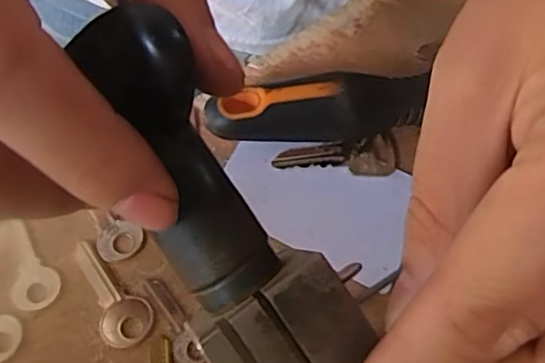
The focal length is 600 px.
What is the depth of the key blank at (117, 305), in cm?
24.2
